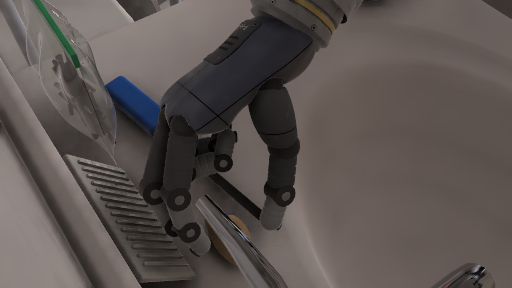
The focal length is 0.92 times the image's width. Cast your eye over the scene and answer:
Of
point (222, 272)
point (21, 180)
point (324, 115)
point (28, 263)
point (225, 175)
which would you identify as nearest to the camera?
point (28, 263)

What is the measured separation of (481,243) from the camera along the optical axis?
46.9 centimetres

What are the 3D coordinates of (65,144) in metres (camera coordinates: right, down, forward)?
(-0.165, 0.000, 0.408)

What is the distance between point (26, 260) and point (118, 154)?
290 millimetres

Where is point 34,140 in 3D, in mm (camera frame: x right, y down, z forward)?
(-148, -2, 315)

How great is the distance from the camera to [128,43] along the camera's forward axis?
48.4cm

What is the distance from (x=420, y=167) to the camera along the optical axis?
502mm

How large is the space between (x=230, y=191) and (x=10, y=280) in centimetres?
28.4

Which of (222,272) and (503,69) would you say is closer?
(222,272)

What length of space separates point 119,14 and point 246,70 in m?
0.515

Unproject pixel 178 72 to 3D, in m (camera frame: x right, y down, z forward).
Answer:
(-0.076, -0.070, 0.462)

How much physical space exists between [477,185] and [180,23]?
1.166 feet

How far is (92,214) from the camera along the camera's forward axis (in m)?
0.287

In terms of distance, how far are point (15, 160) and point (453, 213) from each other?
0.407 meters

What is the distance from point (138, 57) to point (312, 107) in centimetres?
18.1

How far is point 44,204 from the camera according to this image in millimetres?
312

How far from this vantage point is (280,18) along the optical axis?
29.3cm

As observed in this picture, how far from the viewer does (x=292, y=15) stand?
11.39 inches

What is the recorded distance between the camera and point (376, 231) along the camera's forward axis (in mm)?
479

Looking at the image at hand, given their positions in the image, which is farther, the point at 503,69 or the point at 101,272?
the point at 503,69

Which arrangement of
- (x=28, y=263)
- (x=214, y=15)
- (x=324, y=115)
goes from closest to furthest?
1. (x=28, y=263)
2. (x=324, y=115)
3. (x=214, y=15)

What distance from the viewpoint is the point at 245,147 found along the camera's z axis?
0.417m
